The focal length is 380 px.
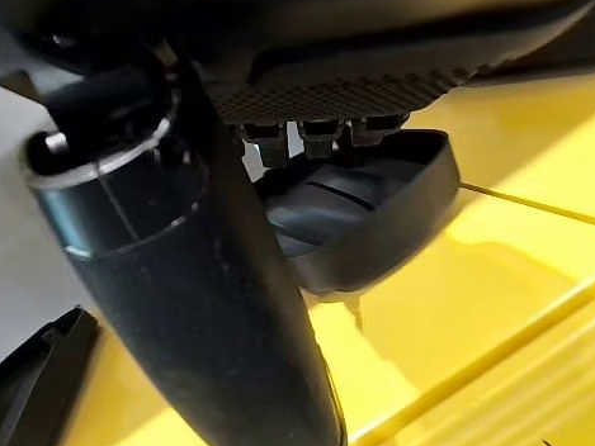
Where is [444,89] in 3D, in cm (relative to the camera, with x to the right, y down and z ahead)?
(2.6, -2.4, 7.2)

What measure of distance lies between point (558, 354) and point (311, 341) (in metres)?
0.108

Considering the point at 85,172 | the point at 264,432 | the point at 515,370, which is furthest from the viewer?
the point at 515,370

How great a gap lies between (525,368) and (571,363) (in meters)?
0.017

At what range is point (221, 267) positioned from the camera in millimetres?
57

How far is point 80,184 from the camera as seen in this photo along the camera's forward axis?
0.049 meters

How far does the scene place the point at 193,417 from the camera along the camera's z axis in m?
0.067

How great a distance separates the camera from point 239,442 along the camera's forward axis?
0.070 meters

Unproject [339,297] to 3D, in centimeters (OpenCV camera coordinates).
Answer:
(2.1, 3.7, 19.1)

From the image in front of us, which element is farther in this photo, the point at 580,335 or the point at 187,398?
the point at 580,335

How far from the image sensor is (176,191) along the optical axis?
0.052m

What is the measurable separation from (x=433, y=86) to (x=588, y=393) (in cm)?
13.8

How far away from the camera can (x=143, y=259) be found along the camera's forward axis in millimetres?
53

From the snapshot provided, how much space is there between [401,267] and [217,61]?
0.146m

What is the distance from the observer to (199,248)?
55 millimetres

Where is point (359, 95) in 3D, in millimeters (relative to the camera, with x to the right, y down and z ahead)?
(11, -22, 71)

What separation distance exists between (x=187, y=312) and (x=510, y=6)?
2.40 inches

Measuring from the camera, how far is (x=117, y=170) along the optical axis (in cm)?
4.9

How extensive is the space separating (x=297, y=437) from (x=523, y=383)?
98 mm

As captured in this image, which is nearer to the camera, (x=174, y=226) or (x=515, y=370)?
(x=174, y=226)

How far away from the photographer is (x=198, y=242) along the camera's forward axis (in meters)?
0.055

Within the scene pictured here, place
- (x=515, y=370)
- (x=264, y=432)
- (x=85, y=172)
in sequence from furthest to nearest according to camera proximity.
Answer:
(x=515, y=370) → (x=264, y=432) → (x=85, y=172)
